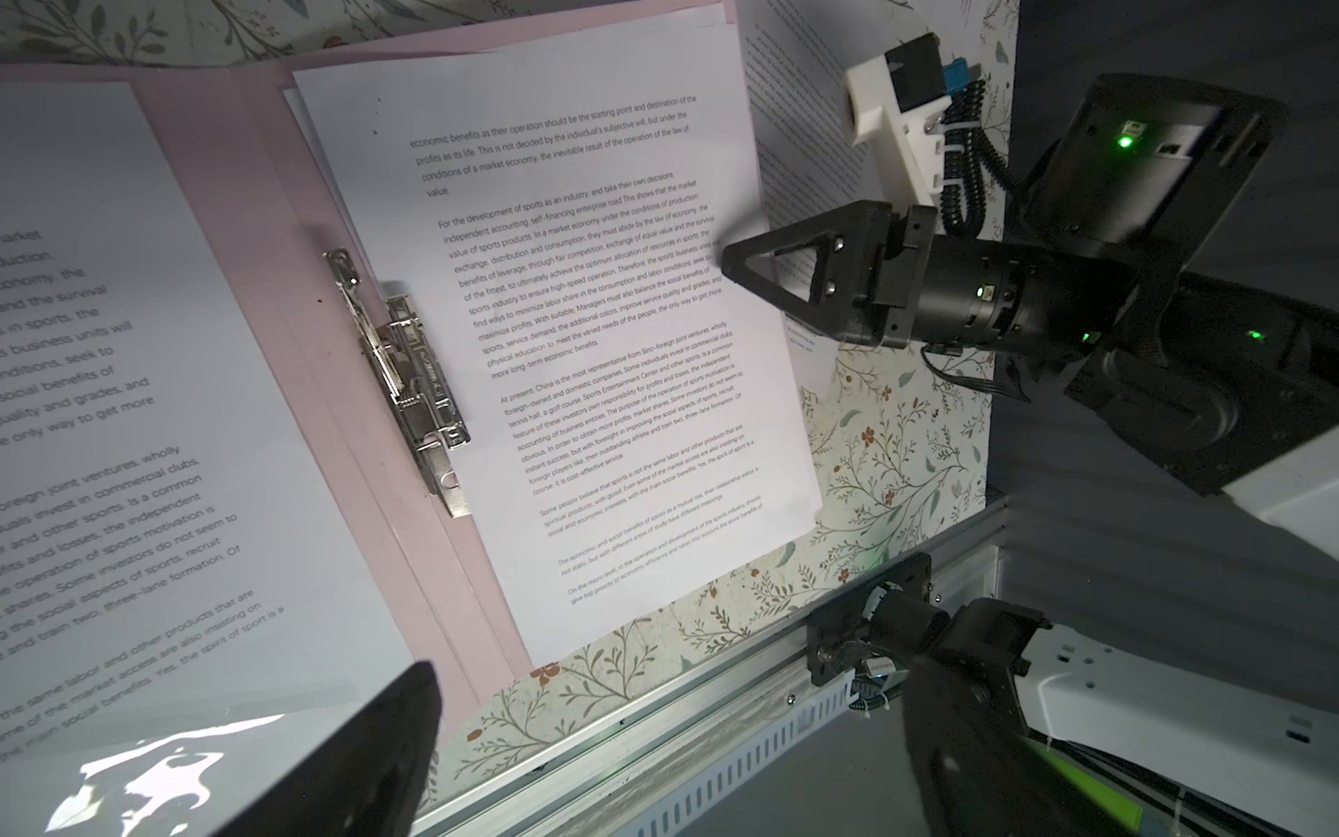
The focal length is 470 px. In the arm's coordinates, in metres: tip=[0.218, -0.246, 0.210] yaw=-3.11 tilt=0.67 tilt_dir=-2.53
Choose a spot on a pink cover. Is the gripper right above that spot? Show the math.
Pink cover: at (225, 129)
Spot straight below the gripper: (464, 481)
Offset right in the image ≈ -0.083 m
Offset up in the image ≈ 0.149 m
Image right, in the arm's axes = (cos(yaw), sin(yaw)) = (cos(-3.11), sin(-3.11)) = (-1.000, -0.032)
Image up, in the arm's axes = (-sin(yaw), cos(yaw)) = (0.032, -1.000)
Move = offset right × image right + offset up × image up = -0.083 × (-1.000, -0.032) + 0.149 × (0.032, -1.000) = (0.088, -0.146) m
Goal = tip + move = (0.218, -0.246) + (0.088, -0.146) = (0.306, -0.392) m
Length of the move = √(0.088² + (-0.146)²) = 0.170 m
Lined up (within 0.02 m)? 0.170 ≥ 0.02, so no
